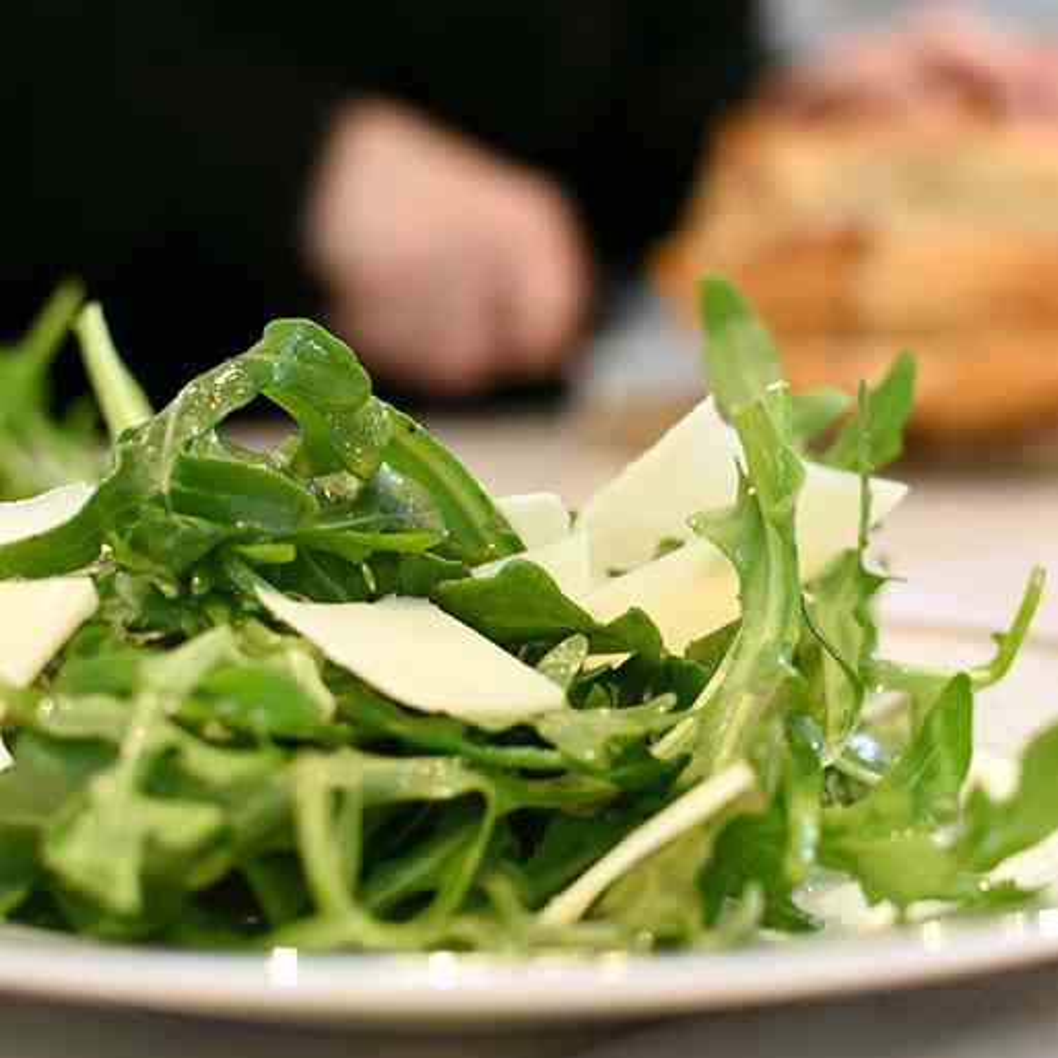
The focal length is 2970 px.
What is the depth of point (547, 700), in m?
0.422
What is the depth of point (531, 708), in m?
0.421
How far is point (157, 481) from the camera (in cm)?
45.3
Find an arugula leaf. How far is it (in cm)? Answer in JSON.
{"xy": [541, 613], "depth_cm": 45.0}
